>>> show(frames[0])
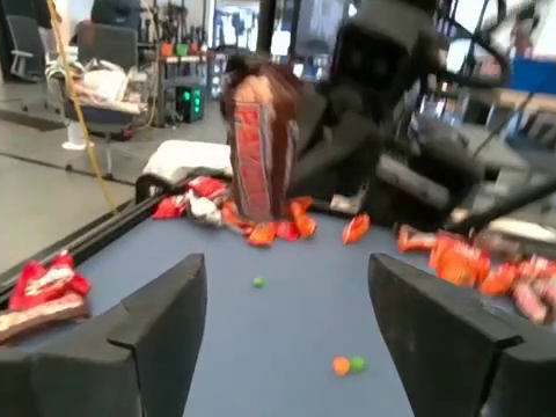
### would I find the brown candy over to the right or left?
left

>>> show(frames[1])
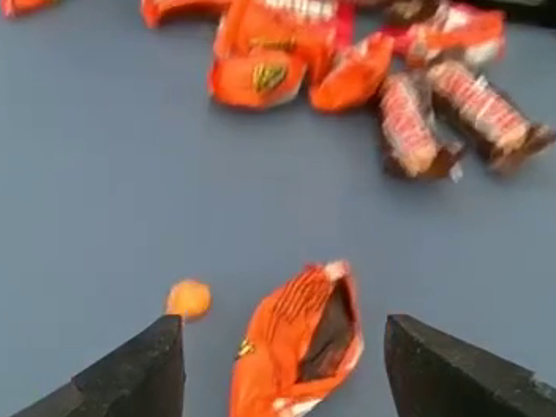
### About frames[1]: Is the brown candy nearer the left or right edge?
right

